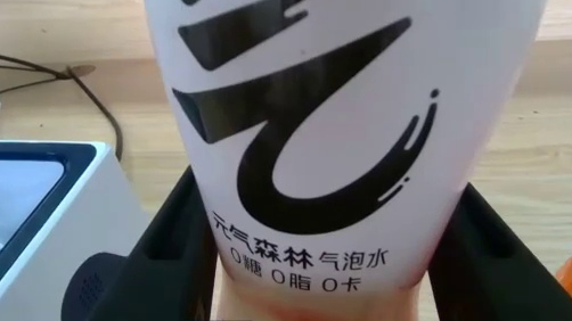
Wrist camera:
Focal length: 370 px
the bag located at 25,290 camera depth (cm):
not in view
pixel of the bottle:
315,128
